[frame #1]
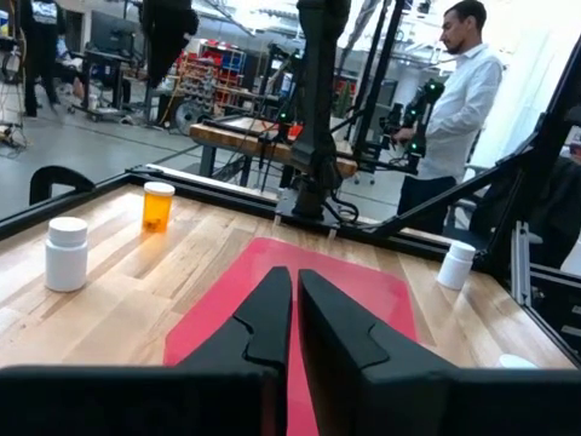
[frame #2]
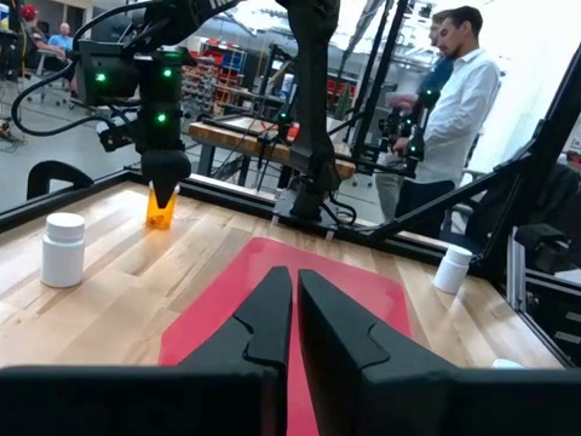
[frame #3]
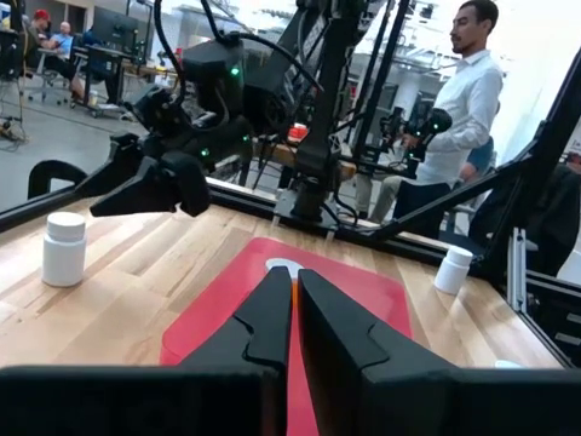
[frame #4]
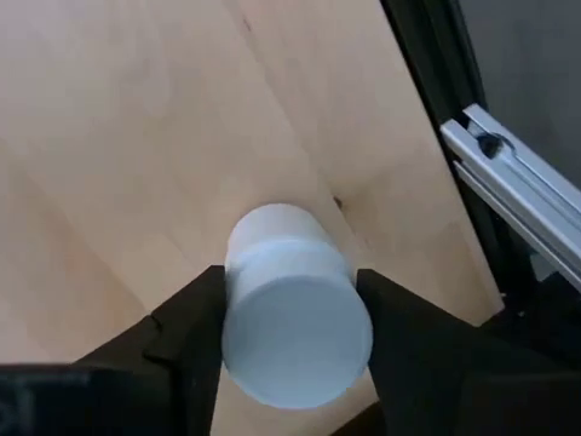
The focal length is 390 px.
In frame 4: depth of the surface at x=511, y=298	0.244 m
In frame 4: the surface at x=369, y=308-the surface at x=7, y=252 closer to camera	The surface at x=369, y=308
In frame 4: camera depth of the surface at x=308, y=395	0.099 m
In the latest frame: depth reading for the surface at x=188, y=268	0.167 m
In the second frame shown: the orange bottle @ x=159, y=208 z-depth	0.582 m
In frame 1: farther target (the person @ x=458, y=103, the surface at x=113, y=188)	The person @ x=458, y=103
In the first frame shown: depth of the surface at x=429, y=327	0.506 m
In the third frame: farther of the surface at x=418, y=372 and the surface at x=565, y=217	The surface at x=565, y=217
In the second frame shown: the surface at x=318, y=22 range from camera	0.609 m
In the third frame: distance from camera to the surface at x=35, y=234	0.474 m
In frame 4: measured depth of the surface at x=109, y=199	0.147 m
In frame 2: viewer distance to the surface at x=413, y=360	0.062 m
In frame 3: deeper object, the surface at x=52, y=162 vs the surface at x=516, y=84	The surface at x=516, y=84
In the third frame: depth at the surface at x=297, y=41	0.522 m
